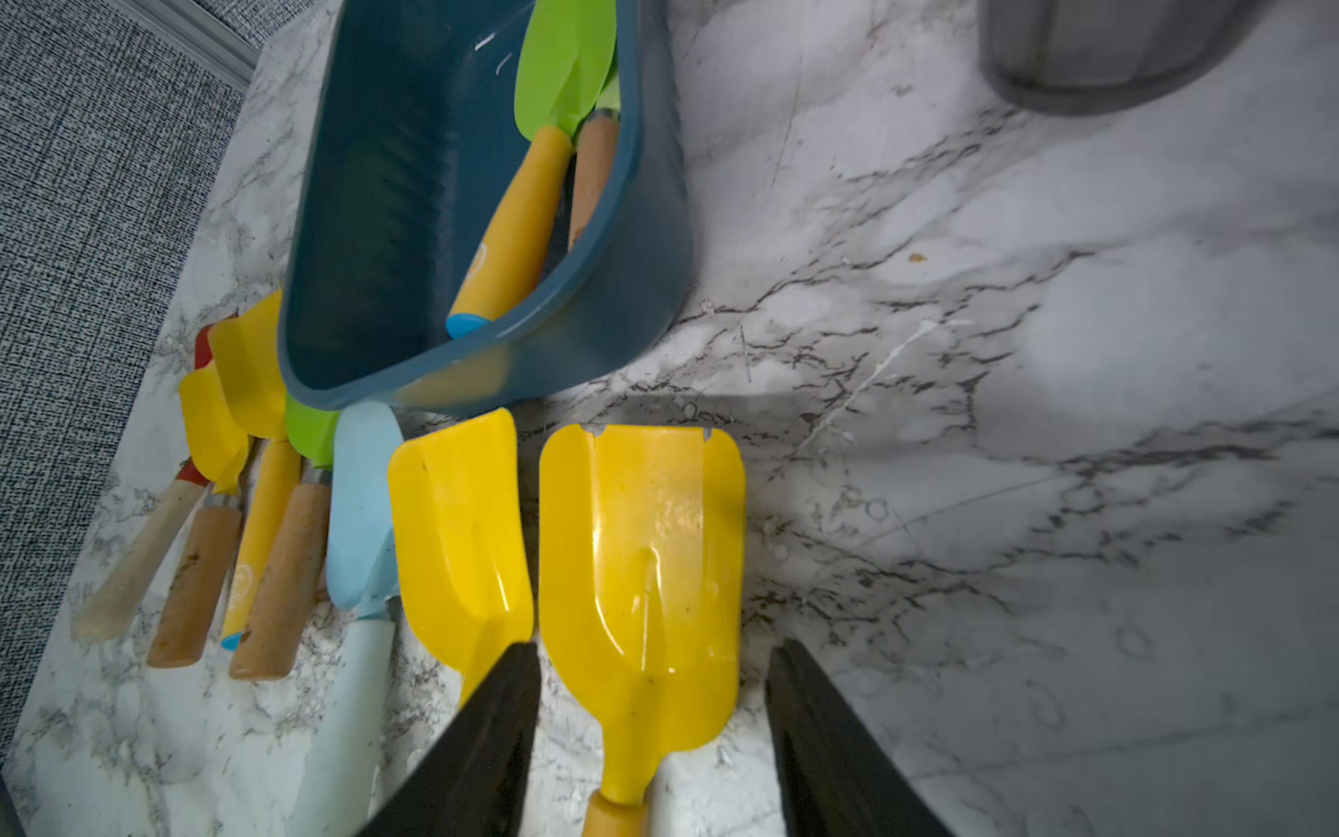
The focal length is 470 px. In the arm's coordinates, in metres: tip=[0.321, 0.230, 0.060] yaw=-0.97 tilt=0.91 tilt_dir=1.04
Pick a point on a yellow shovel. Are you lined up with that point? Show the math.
Yellow shovel: pixel (645, 537)
Where the gripper would land if lowered straight down: (722, 650)
Gap right in the picture ≈ -0.021 m
Gap up in the picture ≈ 0.028 m
Picture right, in the arm's axes = (cos(yaw), sin(yaw)) = (cos(-0.97), sin(-0.97)) = (0.565, -0.825)
Picture up, in the arm's axes = (-sin(yaw), cos(yaw)) = (0.825, 0.565)
Move = gap right × picture right + gap up × picture up = -0.021 × (0.565, -0.825) + 0.028 × (0.825, 0.565) = (0.011, 0.033) m
Target = tip + move = (0.321, 0.230) + (0.011, 0.033) = (0.332, 0.263) m
Distance to move = √(0.011² + 0.033²) = 0.035 m
Lined up (within 0.02 m)? 0.035 ≥ 0.02, so no
